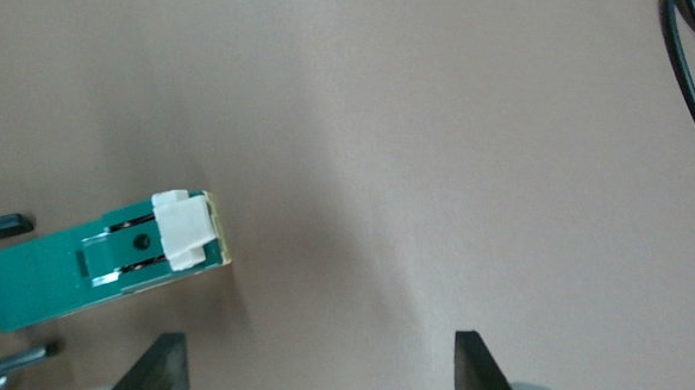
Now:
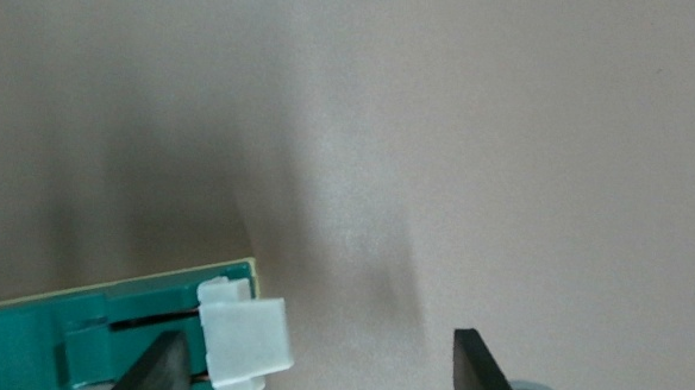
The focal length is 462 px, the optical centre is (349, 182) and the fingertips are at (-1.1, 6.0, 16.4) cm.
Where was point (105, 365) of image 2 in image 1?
[108, 262]
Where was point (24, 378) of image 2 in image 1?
[60, 277]
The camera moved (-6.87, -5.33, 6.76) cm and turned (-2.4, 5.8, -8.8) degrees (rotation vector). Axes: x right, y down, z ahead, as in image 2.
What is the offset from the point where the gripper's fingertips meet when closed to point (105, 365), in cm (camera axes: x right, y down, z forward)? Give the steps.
Same point in image 1: (108, 262)
Lens distortion: small
Without the rotation = (108, 262) rotated by (2.4, -5.8, 8.8) degrees = (38, 203)
Shift in y = 203 - 365 = -162 px
Pixels from centre = 203 - 182 = 21 px
Depth = (focal length * move down - pixels from centre * move ahead) / shift = (462 * (-5.33) - 21 * 6.76) / (-162) = (-2462.46 - 141.96) / (-162) = -2604.42 / (-162) = 16.1 cm
Right of the camera ≈ -8.7 cm
Down from the camera ≈ 6.4 cm
From the fingertips = (right, down, depth) - fingertips = (-8.7, 6.4, 16.1) - (-1.1, 6.0, 16.4) = (-7.6, 0.4, -0.3) cm
Between the fingers? no
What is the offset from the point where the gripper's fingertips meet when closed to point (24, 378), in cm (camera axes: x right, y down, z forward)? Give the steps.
Same point in image 1: (60, 277)
Lens distortion: small
Without the rotation = (60, 277) rotated by (2.4, -5.8, 8.8) degrees = (-18, 211)
Shift in y = 211 - 378 = -167 px
Pixels from centre = 211 - 182 = 29 px
Depth = (focal length * move down - pixels from centre * move ahead) / shift = (462 * (-5.33) - 29 * 6.76) / (-167) = (-2462.46 - 196.04) / (-167) = -2658.5 / (-167) = 15.9 cm
Right of the camera = (x - centre x) * depth / focal length = (24 - 349) * 15.9 / 462 = -11.2 cm
Down from the camera = (y - centre y) * depth / focal length = (378 - 182) * 15.9 / 462 = 6.7 cm
From the fingertips = (right, down, depth) - fingertips = (-11.2, 6.7, 15.9) - (-1.1, 6.0, 16.4) = (-10.1, 0.7, -0.5) cm
Between the fingers? no
